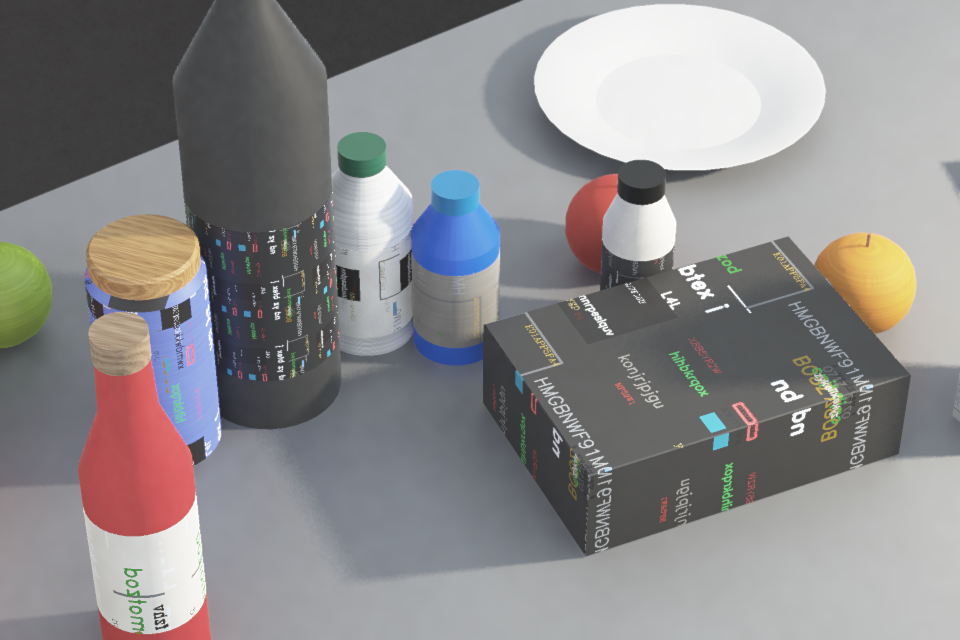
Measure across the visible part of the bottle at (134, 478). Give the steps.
Real size ≈ 5.9 cm
Edges: (80, 485), (193, 472)
Apparent size = sqrt((193 - 80)^2 + (485 - 472)^2) = 114 px
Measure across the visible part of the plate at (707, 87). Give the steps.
Real size ≈ 20.9 cm
Edges: (535, 87), (824, 87)
Apparent size = 824 - 535 = 289 px
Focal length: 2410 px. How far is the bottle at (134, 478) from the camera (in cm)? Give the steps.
Depth = focal length * real size / apparent size = 2410 * 5.9 / 114 = 124.7 cm
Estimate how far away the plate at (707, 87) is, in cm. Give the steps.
Depth = focal length * real size / apparent size = 2410 * 20.9 / 289 = 174.3 cm
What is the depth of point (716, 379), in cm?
143.4
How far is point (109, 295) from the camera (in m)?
1.381
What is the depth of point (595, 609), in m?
1.382
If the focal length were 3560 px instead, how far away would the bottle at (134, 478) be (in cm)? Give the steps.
Depth = focal length * real size / apparent size = 3560 * 5.9 / 114 = 184.2 cm
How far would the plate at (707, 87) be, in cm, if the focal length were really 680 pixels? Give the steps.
Depth = focal length * real size / apparent size = 680 * 20.9 / 289 = 49.2 cm
